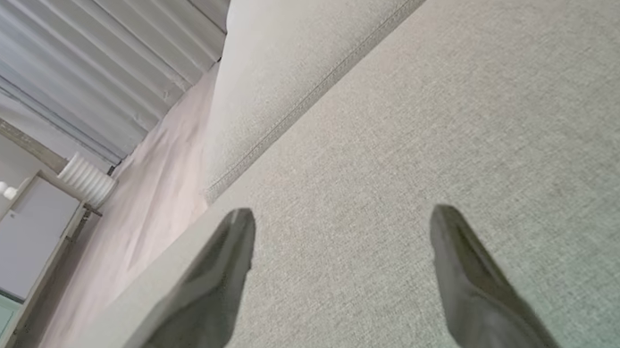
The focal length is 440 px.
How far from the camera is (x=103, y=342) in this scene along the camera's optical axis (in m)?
0.427

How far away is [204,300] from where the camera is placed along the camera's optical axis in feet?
0.265

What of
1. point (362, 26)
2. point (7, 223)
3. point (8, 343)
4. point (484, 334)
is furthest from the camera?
point (7, 223)

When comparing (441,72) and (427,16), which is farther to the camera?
(427,16)

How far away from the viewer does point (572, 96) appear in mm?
190

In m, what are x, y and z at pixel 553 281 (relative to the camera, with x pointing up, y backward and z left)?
(-0.038, -0.149, -0.086)

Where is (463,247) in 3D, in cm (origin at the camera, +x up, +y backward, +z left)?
(-1.5, -8.8, -3.1)

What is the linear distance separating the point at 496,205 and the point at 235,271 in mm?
133

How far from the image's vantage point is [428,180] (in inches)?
8.71

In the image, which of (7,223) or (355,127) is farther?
(7,223)

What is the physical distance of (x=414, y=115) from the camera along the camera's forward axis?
269mm

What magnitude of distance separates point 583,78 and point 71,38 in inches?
158.65

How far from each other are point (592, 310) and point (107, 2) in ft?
12.915

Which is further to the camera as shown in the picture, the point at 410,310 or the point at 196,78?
the point at 196,78

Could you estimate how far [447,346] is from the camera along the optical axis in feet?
0.530

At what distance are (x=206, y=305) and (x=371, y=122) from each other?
0.778 feet

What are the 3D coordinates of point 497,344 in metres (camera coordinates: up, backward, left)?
(-0.028, -0.069, -0.030)

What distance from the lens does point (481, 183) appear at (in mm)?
196

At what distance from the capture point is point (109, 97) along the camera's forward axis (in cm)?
378.8

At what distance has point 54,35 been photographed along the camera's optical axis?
3522 mm

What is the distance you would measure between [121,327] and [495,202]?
1.199 feet

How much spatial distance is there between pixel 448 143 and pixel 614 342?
0.124m

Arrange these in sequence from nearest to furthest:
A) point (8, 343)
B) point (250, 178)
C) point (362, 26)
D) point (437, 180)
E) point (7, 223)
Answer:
point (437, 180) < point (250, 178) < point (362, 26) < point (8, 343) < point (7, 223)
